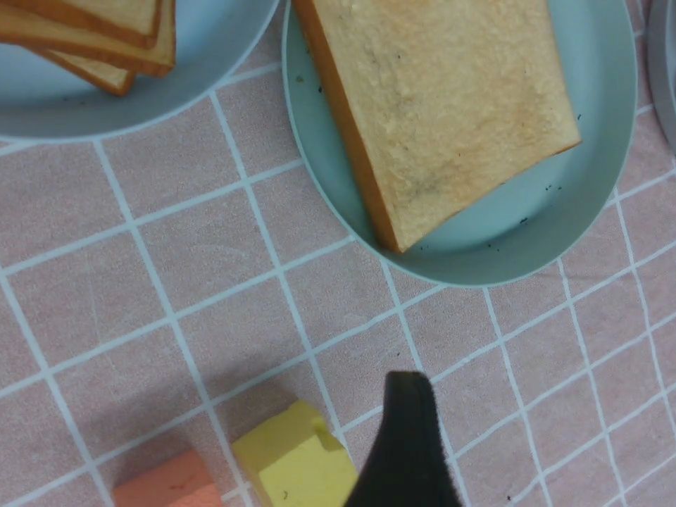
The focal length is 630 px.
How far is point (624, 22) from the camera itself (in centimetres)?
31.7

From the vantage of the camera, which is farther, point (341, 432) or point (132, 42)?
point (341, 432)

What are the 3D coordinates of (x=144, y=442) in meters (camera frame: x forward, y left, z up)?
(0.249, 0.076, -0.075)

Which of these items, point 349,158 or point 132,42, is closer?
point 132,42

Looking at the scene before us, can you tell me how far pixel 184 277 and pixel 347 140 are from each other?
87 millimetres

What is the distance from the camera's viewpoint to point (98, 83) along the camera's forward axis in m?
0.224

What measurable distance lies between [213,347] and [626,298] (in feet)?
0.763

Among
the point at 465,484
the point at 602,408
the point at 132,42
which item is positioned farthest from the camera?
the point at 602,408

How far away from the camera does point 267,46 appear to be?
262mm

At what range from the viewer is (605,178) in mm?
322

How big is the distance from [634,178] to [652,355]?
102 millimetres

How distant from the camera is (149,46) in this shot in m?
0.205

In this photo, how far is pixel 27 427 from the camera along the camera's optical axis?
23.1cm

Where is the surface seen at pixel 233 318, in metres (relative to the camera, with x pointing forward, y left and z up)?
(0.262, 0.043, -0.027)

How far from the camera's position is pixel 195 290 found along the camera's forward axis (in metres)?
0.255

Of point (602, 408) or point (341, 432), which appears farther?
point (602, 408)

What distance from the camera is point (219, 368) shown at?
0.260 meters

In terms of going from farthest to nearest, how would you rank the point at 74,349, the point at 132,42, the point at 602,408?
the point at 602,408 → the point at 74,349 → the point at 132,42

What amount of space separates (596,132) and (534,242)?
69 mm

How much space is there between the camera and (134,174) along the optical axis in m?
0.243

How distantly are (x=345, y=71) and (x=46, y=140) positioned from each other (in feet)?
0.361

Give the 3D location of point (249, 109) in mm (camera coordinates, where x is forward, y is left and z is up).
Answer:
(261, 36, 59)

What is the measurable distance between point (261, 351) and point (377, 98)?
0.375 feet
